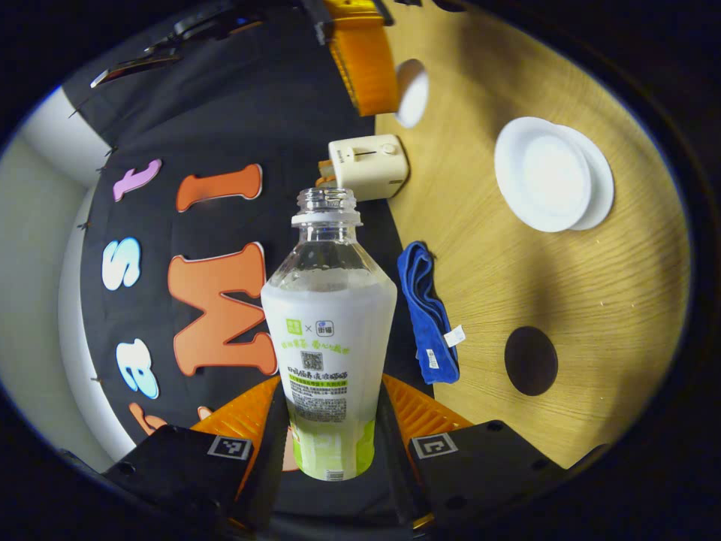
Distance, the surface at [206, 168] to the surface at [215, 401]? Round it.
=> 0.80 m
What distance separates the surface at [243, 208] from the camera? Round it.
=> 0.59 m
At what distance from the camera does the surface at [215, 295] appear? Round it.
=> 0.51 m
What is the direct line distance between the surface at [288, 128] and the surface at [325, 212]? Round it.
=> 0.80 m
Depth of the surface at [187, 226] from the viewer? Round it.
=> 0.55 m
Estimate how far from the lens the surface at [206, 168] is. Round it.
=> 0.60 m
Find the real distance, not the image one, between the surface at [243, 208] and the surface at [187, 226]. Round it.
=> 0.19 m
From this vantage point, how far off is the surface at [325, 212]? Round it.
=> 0.09 m
